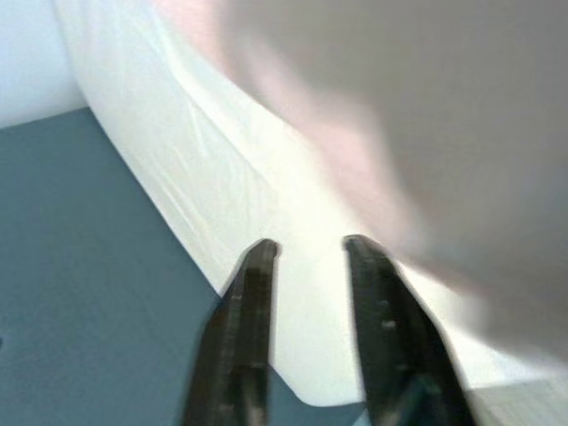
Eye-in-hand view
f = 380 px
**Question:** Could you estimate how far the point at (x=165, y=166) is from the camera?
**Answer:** The depth is 0.584 m.

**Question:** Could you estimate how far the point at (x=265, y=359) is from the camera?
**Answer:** The depth is 0.069 m.

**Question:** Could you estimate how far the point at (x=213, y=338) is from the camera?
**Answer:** The depth is 0.072 m.

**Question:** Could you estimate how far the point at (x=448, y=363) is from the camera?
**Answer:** The depth is 0.068 m.

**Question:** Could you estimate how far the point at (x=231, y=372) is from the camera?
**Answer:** The depth is 0.065 m.

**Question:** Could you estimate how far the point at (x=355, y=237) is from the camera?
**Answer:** The depth is 0.103 m.

